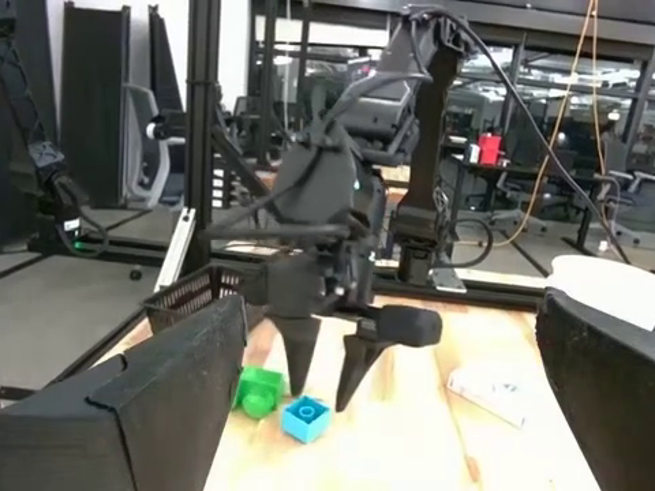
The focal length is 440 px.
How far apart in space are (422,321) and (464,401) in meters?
0.18

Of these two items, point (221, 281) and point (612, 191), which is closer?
point (221, 281)

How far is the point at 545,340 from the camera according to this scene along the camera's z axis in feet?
0.32

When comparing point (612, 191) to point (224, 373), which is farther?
point (612, 191)

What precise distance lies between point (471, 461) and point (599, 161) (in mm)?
4684

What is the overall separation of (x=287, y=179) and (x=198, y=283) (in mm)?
335

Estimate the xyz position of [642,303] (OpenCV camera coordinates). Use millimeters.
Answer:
(391, 72, 522)

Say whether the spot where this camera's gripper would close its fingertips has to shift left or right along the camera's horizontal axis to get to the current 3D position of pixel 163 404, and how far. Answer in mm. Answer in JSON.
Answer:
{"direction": "left", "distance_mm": 43}

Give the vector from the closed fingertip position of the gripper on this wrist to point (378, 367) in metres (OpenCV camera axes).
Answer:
(0.043, 0.126, 0.410)

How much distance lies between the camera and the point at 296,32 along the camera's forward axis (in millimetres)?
3505

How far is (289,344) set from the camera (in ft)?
1.33

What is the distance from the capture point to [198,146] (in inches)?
26.97

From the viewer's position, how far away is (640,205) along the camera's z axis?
4.41m

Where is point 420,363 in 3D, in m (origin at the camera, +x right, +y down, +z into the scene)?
(0.115, 0.144, 0.535)

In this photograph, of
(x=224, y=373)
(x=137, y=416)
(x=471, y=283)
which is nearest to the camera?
(x=137, y=416)

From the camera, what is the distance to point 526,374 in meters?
0.53

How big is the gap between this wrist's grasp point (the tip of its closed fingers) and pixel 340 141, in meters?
0.23

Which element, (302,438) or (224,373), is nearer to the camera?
(224,373)

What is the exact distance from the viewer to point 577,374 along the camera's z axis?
0.09 meters

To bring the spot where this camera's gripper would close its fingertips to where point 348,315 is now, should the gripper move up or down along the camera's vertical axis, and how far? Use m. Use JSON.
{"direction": "down", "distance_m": 0.043}

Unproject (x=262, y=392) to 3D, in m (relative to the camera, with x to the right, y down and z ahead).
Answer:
(-0.060, 0.137, 0.420)

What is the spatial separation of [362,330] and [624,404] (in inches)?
11.51

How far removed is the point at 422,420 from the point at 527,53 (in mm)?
4491

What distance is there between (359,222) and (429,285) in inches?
16.62

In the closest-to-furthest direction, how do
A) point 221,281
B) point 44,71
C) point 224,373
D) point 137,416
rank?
point 137,416 → point 224,373 → point 221,281 → point 44,71

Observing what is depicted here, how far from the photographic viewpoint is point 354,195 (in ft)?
1.03

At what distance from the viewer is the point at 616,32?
3706 millimetres
